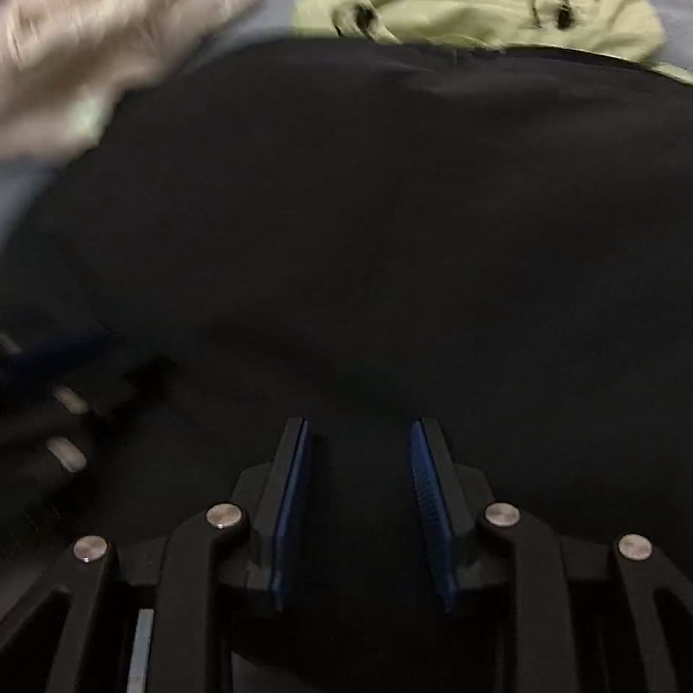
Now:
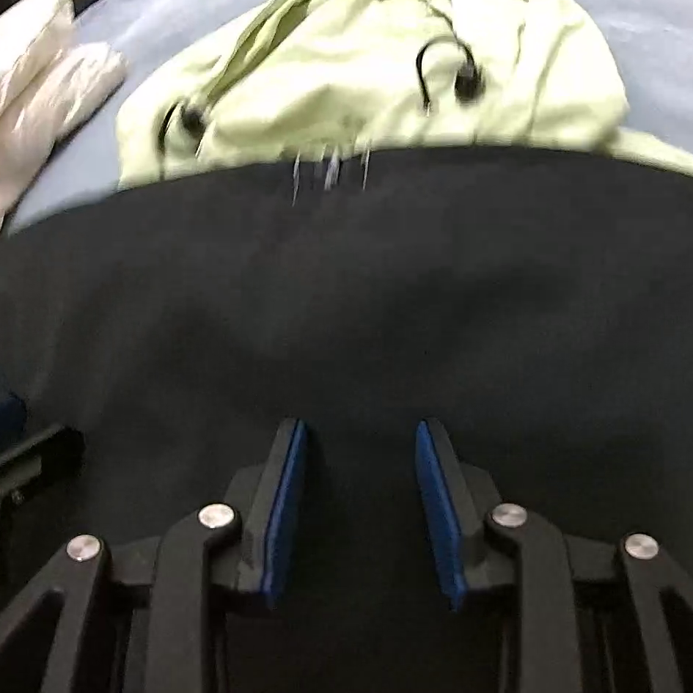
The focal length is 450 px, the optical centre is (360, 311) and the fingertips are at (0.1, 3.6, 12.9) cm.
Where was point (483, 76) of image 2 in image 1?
[574, 16]
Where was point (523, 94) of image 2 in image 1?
[598, 28]
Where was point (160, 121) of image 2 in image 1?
[334, 14]
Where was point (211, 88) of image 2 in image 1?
[375, 0]
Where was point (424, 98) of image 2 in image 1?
[537, 22]
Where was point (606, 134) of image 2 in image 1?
[648, 56]
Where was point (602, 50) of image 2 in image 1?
[652, 13]
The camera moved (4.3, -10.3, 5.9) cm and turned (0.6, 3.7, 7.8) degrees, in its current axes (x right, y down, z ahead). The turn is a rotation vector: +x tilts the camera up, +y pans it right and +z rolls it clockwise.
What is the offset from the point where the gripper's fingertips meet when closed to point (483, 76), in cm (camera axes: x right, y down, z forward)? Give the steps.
Match in image 1: (574, 16)
Lens distortion: too large to triangulate
Depth ≈ 16.8 cm
Right of the camera ≈ 5.2 cm
Down from the camera ≈ -10.0 cm
From the fingertips = (right, down, depth) − fingertips = (5.2, -10.0, 16.8) − (0.1, 3.6, 12.9) = (5.1, -13.6, 3.9) cm
Between the fingers? no
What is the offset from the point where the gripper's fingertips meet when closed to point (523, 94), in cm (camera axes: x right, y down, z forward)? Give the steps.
Match in image 1: (598, 28)
Lens distortion: too large to triangulate
Depth ≈ 16.4 cm
Right of the camera ≈ 6.9 cm
Down from the camera ≈ -9.1 cm
From the fingertips = (right, down, depth) − fingertips = (6.9, -9.1, 16.4) − (0.1, 3.6, 12.9) = (6.8, -12.7, 3.5) cm
Between the fingers? no
